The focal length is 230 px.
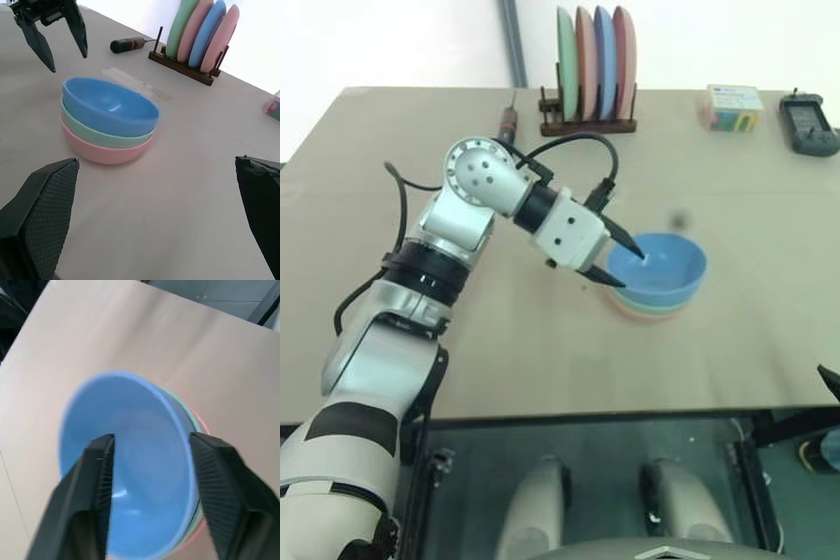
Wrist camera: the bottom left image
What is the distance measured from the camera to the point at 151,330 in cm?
28.7

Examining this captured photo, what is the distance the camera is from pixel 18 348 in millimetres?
519

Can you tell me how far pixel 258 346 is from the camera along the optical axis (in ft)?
0.692

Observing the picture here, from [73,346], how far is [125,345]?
11.8 cm

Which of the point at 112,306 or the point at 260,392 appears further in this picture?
the point at 112,306

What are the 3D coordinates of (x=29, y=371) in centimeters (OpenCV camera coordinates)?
(-21.9, -9.7, 45.3)

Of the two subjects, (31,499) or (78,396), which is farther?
(31,499)

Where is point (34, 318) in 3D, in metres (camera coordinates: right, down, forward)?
(-0.234, -0.225, 0.504)

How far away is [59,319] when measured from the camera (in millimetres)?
430

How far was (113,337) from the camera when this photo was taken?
1.068 ft

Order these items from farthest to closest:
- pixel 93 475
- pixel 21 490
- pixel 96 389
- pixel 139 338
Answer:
pixel 21 490
pixel 139 338
pixel 96 389
pixel 93 475

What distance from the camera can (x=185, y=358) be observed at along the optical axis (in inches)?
9.80

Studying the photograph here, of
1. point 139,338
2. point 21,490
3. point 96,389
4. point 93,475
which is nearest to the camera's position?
point 93,475

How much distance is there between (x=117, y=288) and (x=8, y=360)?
0.339 metres

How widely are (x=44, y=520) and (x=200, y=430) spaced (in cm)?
17.2

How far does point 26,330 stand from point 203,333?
441mm

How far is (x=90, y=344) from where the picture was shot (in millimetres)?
353

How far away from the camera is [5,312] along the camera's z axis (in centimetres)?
85.0

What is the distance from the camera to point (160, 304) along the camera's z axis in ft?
0.949

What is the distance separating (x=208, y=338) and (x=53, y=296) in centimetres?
38.2

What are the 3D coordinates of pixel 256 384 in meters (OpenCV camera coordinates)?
(0.101, -0.031, 0.203)

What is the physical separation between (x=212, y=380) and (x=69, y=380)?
228 millimetres

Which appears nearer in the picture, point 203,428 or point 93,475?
point 93,475
